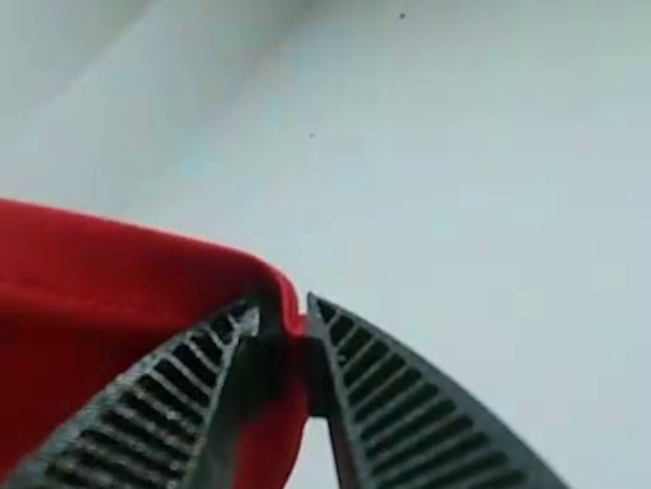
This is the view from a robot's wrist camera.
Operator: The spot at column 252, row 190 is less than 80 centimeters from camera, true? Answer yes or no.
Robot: Yes.
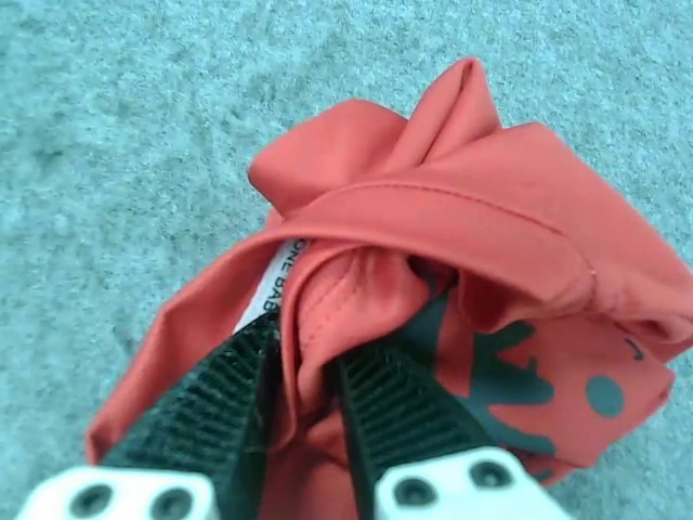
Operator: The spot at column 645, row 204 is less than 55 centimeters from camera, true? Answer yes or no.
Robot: Yes.
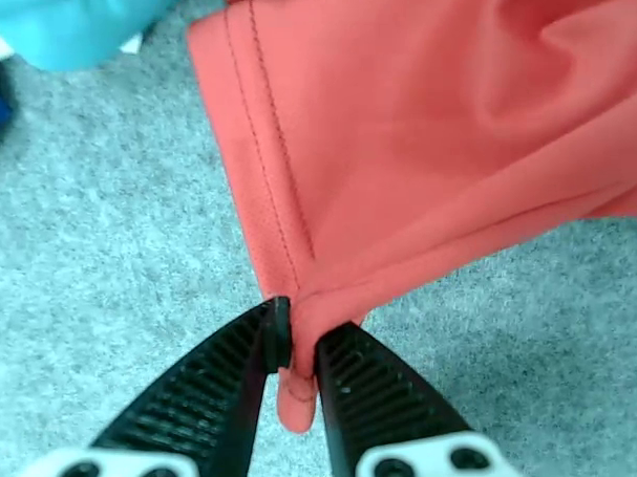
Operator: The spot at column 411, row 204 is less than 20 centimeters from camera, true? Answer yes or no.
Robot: Yes.
